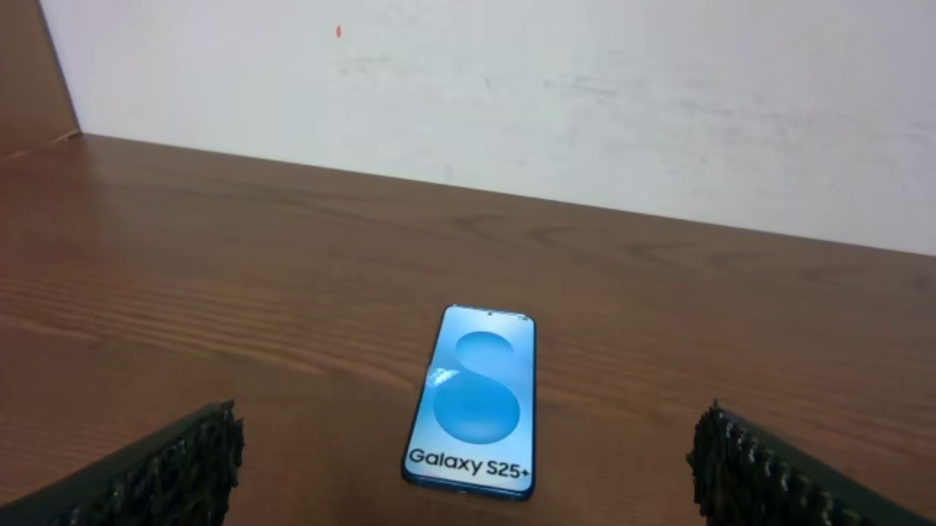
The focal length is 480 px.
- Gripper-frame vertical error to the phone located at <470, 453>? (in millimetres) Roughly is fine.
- 145mm down
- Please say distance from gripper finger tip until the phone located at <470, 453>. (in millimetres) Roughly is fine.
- 192mm
